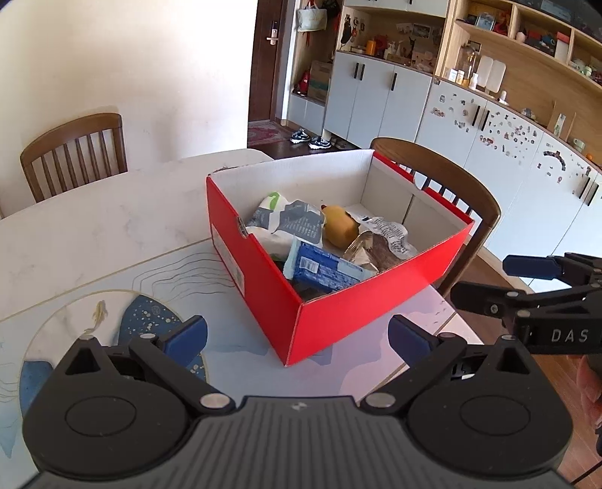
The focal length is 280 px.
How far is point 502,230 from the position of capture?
1.472 metres

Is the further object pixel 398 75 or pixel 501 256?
pixel 398 75

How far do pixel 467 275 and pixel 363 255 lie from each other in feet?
5.145

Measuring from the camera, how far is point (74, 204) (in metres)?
0.413

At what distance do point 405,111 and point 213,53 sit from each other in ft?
4.674

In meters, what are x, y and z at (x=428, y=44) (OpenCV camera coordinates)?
(1.031, -1.635, 1.618)

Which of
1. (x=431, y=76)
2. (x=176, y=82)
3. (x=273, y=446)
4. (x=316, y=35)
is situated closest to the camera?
(x=273, y=446)

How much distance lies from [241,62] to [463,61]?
1.582m

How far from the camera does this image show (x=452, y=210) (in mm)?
344

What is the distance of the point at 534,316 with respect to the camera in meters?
0.092

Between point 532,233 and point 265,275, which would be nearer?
point 265,275

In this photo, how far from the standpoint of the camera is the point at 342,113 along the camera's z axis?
228.4 centimetres

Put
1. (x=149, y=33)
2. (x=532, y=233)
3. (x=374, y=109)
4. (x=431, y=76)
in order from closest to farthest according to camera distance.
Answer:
(x=149, y=33) < (x=532, y=233) < (x=431, y=76) < (x=374, y=109)

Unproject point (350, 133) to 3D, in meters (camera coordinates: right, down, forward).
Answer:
(0.454, -1.033, 2.322)

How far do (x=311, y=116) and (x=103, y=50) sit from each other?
225.0 centimetres

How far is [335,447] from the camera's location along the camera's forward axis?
44mm

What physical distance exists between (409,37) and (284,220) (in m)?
2.422

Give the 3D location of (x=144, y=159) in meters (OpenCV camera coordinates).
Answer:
(-0.684, -0.404, 1.070)

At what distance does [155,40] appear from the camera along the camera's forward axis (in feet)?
2.494

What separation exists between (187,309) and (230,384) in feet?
0.342

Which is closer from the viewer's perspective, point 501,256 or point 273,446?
point 273,446

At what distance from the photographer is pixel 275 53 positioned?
8.352 feet

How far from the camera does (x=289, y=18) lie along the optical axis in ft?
7.207
